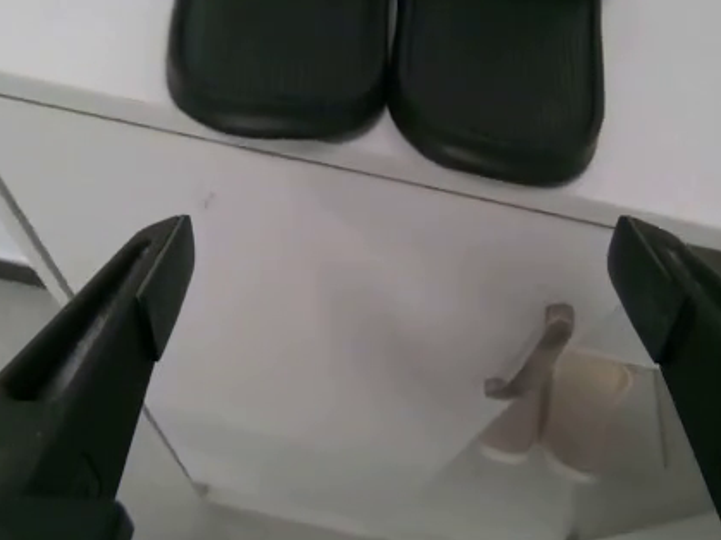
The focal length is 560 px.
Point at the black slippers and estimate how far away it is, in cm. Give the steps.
Location: (388, 42)
Edge pixels: (167, 69), (601, 69)
Size in the image = 601 − 167 = 434 px
True size ≈ 14.5 cm
Depth = focal length × true size / size in the image = 560 × 14.5 / 434 = 18.7 cm
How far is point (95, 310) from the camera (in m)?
0.093
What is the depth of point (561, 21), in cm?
19.8
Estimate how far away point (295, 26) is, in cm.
18.5
